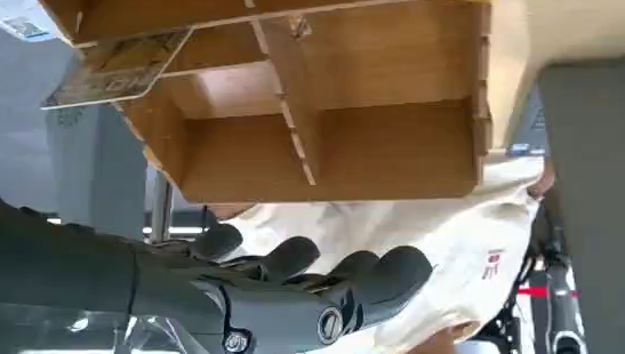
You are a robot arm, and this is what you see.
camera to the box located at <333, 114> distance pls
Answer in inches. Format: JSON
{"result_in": 12.5}
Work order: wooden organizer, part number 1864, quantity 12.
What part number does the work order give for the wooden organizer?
1864
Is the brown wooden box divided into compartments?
Yes, it has dividers.
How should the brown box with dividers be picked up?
Grip its outer walls, keeping it level.
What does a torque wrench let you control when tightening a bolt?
How much torque is applied.
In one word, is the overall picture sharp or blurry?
Blurry
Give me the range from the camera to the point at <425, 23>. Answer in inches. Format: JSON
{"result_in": 10.1}
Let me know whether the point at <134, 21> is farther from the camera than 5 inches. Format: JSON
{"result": true}
